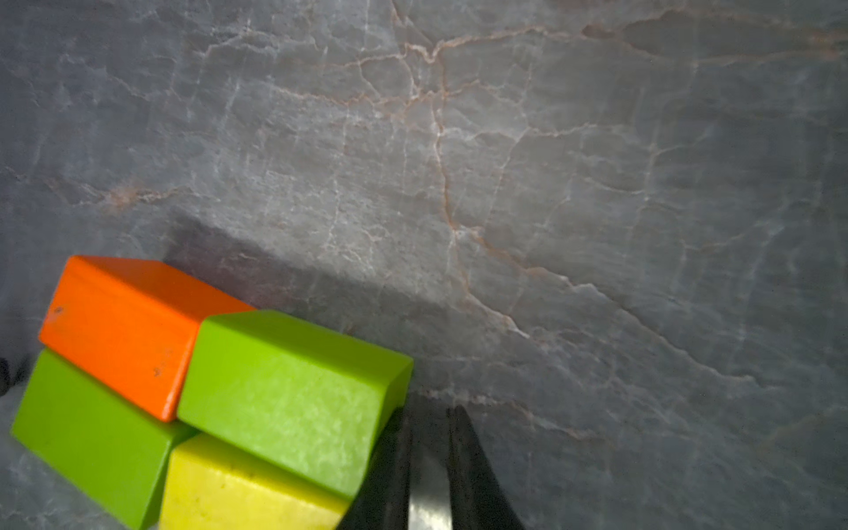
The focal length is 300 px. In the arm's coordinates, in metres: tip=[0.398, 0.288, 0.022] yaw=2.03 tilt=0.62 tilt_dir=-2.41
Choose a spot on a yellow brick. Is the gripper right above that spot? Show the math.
Yellow brick: pixel (228, 490)
Where the gripper would land: (431, 417)
Gap right in the image ≈ -0.047 m
Gap up in the image ≈ -0.008 m
Image right, in the arm's axes = (cos(yaw), sin(yaw)) = (cos(2.03), sin(2.03)) = (-0.443, 0.896)
Image up, in the arm's axes = (-sin(yaw), cos(yaw)) = (-0.896, -0.443)
Move = gap right · image right + gap up · image up = -0.047 · (-0.443, 0.896) + (-0.008) · (-0.896, -0.443) = (0.028, -0.039) m
New position = tip + move = (0.398, 0.288) + (0.028, -0.039) = (0.426, 0.249) m
Length of the move = √(0.028² + (-0.039)²) = 0.048 m
Lined up (within 0.02 m)? 0.048 ≥ 0.02, so no
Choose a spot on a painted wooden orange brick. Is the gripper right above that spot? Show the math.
Painted wooden orange brick: pixel (128, 312)
Where the gripper would land: (431, 417)
Gap right in the image ≈ -0.090 m
Gap up in the image ≈ 0.034 m
Image right, in the arm's axes = (cos(yaw), sin(yaw)) = (cos(2.03), sin(2.03)) = (-0.443, 0.896)
Image up, in the arm's axes = (-sin(yaw), cos(yaw)) = (-0.896, -0.443)
Move = gap right · image right + gap up · image up = -0.090 · (-0.443, 0.896) + 0.034 · (-0.896, -0.443) = (0.009, -0.096) m
New position = tip + move = (0.398, 0.288) + (0.009, -0.096) = (0.407, 0.192) m
Length of the move = √(0.009² + (-0.096)²) = 0.096 m
Lined up (within 0.02 m)? 0.096 ≥ 0.02, so no
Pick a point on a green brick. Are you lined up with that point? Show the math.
Green brick: pixel (289, 389)
Where the gripper would land: (431, 417)
Gap right in the image ≈ -0.032 m
Gap up in the image ≈ 0.016 m
Image right, in the arm's axes = (cos(yaw), sin(yaw)) = (cos(2.03), sin(2.03)) = (-0.443, 0.896)
Image up, in the arm's axes = (-sin(yaw), cos(yaw)) = (-0.896, -0.443)
Move = gap right · image right + gap up · image up = -0.032 · (-0.443, 0.896) + 0.016 · (-0.896, -0.443) = (0.000, -0.036) m
New position = tip + move = (0.398, 0.288) + (0.000, -0.036) = (0.398, 0.252) m
Length of the move = √(0.000² + (-0.036)²) = 0.036 m
Lined up (within 0.02 m)? 0.036 ≥ 0.02, so no
